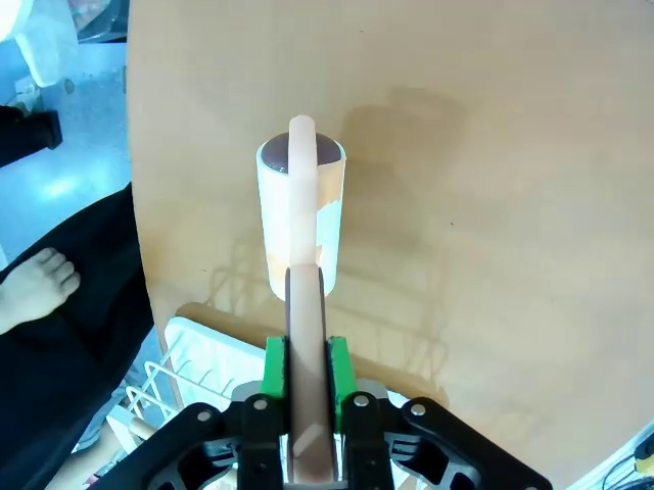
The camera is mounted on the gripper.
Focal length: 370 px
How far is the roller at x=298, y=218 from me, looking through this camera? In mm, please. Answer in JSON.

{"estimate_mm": 158}

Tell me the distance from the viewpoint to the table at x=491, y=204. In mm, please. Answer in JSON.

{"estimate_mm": 219}

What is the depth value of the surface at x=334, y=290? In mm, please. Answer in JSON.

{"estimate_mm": 304}

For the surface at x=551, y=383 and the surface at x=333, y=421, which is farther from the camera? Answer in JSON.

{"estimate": "surface at x=551, y=383"}

